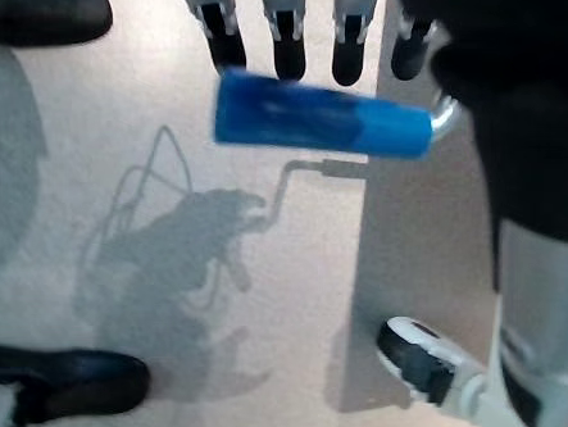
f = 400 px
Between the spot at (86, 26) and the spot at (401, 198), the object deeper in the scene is the spot at (401, 198).
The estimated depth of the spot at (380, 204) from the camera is 0.536 m.
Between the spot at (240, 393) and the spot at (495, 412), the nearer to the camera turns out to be the spot at (495, 412).
